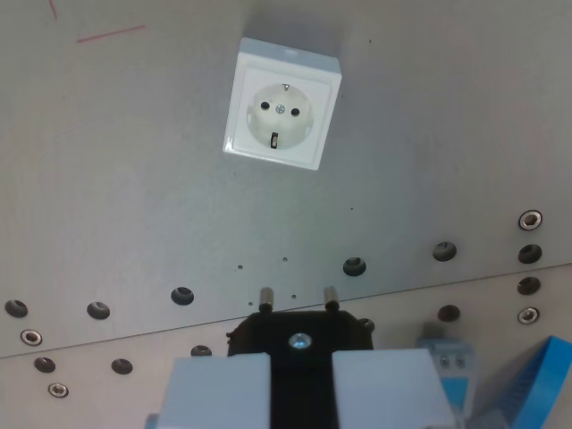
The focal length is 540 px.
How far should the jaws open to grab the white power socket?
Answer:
Approximately 2.3 inches.
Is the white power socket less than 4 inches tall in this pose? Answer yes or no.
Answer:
yes
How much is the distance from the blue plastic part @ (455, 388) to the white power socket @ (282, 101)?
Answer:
About 10.6 inches apart.
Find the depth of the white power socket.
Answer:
Maybe 13.0 inches.
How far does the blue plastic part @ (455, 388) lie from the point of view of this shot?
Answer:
17.1 inches or so.
